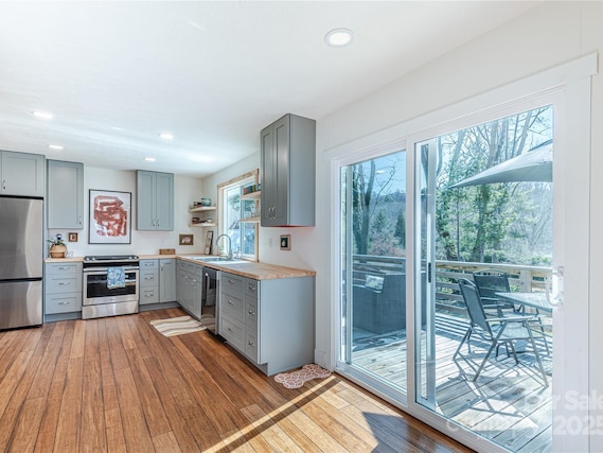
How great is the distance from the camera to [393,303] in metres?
2.52

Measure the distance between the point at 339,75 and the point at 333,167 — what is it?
2.85 ft

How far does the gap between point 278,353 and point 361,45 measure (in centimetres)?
257

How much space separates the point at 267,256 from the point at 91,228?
333 centimetres

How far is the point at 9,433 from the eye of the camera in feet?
6.44

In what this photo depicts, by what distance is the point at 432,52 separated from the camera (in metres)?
2.01

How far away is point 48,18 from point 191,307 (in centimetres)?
389

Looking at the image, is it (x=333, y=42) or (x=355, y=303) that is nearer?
(x=333, y=42)

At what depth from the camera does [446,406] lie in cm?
211

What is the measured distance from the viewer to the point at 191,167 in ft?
17.1

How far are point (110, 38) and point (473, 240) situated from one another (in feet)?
8.18

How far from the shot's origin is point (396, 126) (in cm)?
235

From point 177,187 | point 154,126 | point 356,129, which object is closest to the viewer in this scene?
point 356,129

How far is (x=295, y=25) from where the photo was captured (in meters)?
1.74

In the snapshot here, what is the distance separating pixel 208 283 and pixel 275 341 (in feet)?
4.92

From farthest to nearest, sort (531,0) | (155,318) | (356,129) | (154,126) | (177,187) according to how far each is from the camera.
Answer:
(177,187) > (155,318) > (154,126) > (356,129) > (531,0)

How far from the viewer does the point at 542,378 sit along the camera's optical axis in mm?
1681

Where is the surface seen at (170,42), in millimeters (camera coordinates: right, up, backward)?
(-787, 1096, -1867)

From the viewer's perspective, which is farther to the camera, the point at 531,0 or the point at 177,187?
the point at 177,187

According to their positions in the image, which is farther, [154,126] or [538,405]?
[154,126]

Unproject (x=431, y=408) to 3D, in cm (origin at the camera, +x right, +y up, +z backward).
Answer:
(88, -124, -216)

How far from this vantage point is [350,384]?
8.88 ft

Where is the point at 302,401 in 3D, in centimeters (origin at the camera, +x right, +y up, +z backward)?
(1, -134, -242)
